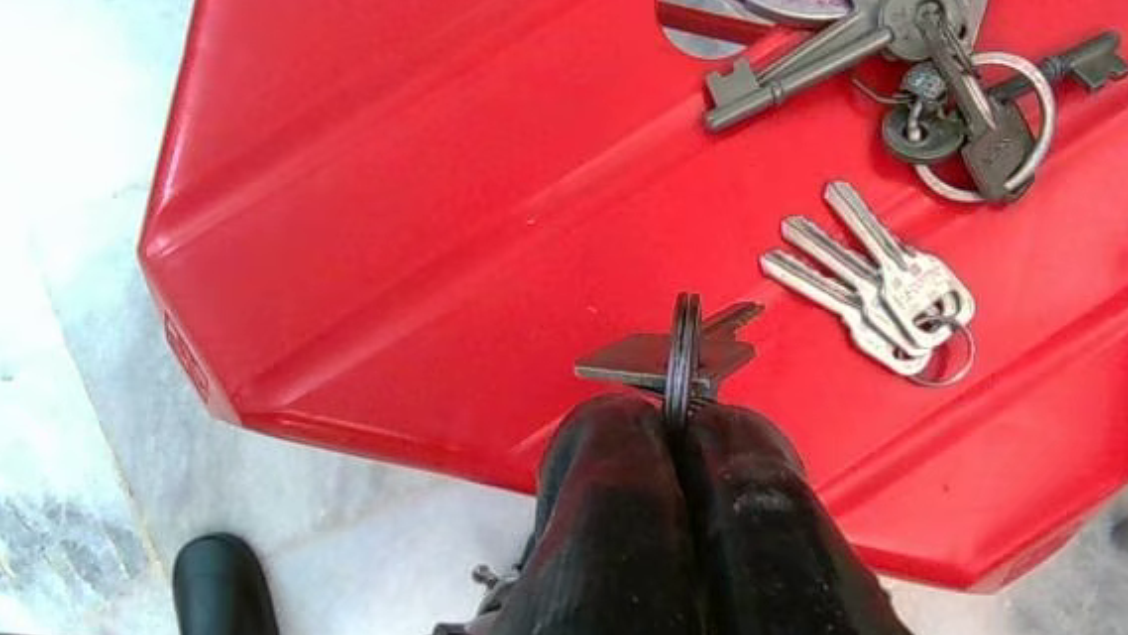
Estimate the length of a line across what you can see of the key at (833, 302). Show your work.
Physical size ~ 4.7 cm
Opposite edges: (770, 252), (921, 372)
Size in the image = sqrt((921 - 770)**2 + (372 - 252)**2) = 193 px
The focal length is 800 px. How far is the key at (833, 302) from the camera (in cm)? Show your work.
Distance from the camera = focal length * physical size / size in the image = 800 * 4.7 / 193 = 19.5 cm
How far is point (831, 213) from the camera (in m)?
0.19
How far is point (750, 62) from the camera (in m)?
0.19
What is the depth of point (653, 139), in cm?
19.6
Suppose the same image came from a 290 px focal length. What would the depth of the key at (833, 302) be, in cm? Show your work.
Distance from the camera = focal length * physical size / size in the image = 290 * 4.7 / 193 = 7.1 cm
